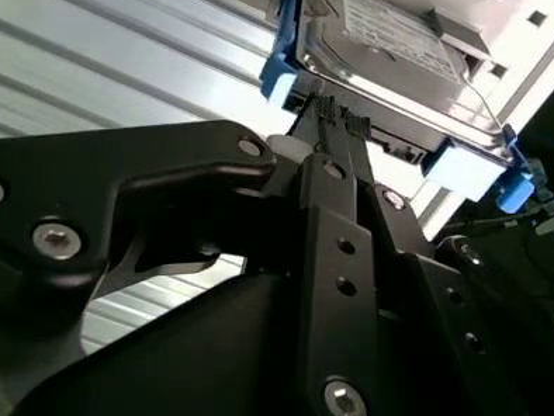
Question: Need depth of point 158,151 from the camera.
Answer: 9.7cm.

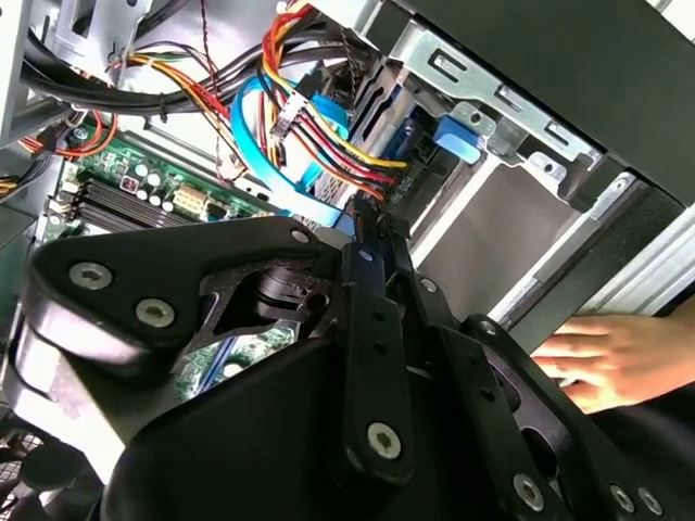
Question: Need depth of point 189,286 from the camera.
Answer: 7.7cm.

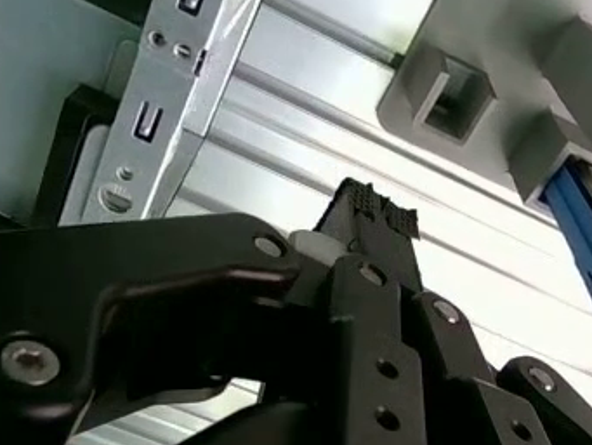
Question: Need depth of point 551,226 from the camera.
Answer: 38.8cm.

